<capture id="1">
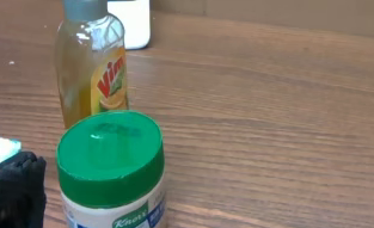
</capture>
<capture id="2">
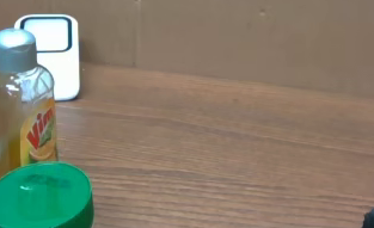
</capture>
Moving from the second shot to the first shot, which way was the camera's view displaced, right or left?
Left
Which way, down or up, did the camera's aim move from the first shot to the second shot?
Up
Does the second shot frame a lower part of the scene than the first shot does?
No
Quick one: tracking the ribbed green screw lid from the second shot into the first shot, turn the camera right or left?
Right
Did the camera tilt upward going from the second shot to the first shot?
No
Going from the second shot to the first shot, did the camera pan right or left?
Left
